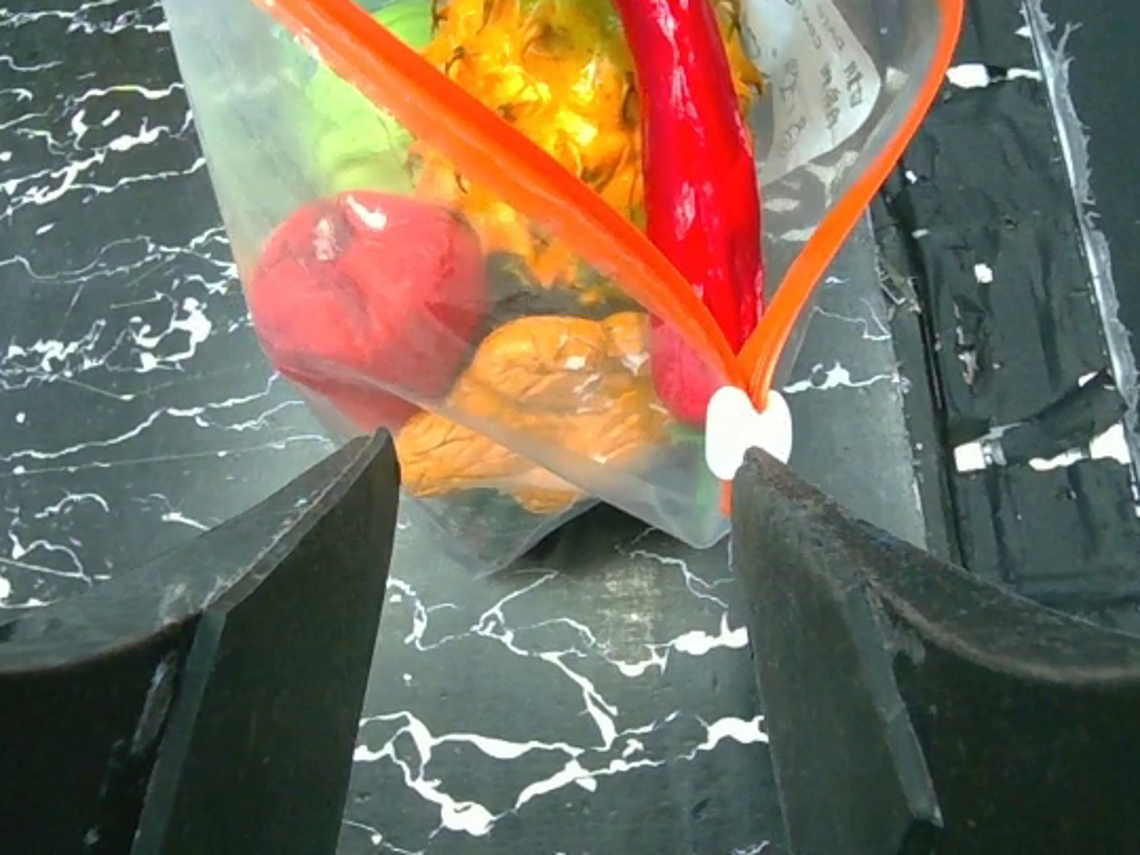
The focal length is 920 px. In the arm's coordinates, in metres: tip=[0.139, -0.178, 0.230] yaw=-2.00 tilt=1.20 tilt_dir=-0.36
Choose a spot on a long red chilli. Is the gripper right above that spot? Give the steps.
Long red chilli: pixel (704, 216)
Going straight down, the gripper lands at: (677, 579)
Offset right in the picture: about 0.024 m
Offset up in the picture: about 0.057 m
Picture right, in the arm's axes = (cos(yaw), sin(yaw)) = (cos(-2.00), sin(-2.00)) = (-0.416, -0.909)
Picture up, in the arm's axes = (-sin(yaw), cos(yaw)) = (0.909, -0.416)
Move = offset right * picture right + offset up * picture up = 0.024 * (-0.416, -0.909) + 0.057 * (0.909, -0.416) = (0.042, -0.046) m
Target = tip + move = (0.139, -0.178) + (0.042, -0.046) = (0.181, -0.224) m
Length of the move = sqrt(0.042^2 + (-0.046)^2) = 0.062 m
Lined up (within 0.02 m)? 0.062 >= 0.02, so no
